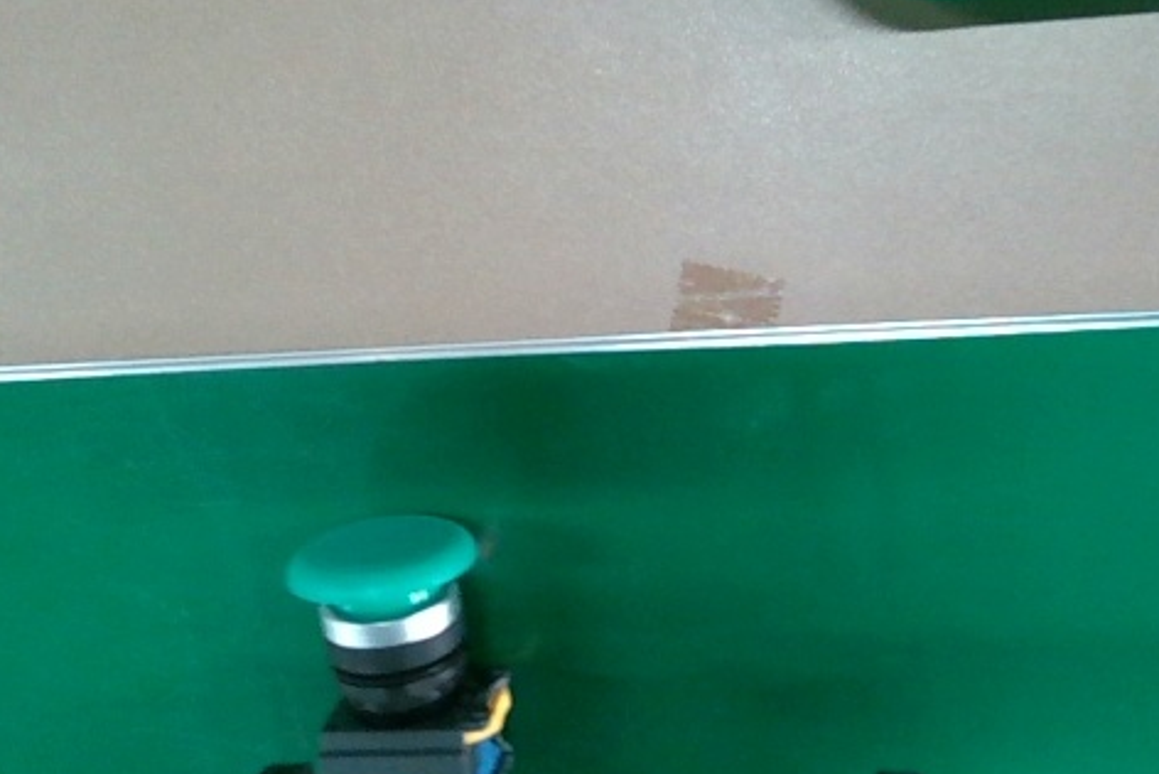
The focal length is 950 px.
**Question:** longest dimension the green-capped button
Give it in cm. Round it. Tell me briefly.
**Answer:** Approximately 4 centimeters.

**Question:** distance from camera to the green-capped button? Give it in cm. Round it. Tell me briefly.
**Answer:** Maybe 20 centimeters.

